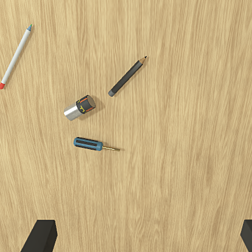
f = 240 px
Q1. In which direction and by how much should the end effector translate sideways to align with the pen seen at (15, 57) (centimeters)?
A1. The sideways correction needed to align the end effector with the pen seen at (15, 57) is 20.1 cm left.

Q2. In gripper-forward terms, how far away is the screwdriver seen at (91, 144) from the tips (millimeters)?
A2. The forward offset of the screwdriver seen at (91, 144) from the gripper's fingertips along the tool axis is 286 mm.

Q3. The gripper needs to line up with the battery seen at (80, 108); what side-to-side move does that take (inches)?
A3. The side offset from the fingertips to the battery seen at (80, 108) works out to 3.6 in left.

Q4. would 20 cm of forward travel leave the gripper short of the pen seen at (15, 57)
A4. Yes

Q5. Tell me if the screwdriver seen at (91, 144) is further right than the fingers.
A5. No

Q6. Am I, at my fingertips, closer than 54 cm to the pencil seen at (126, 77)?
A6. Yes

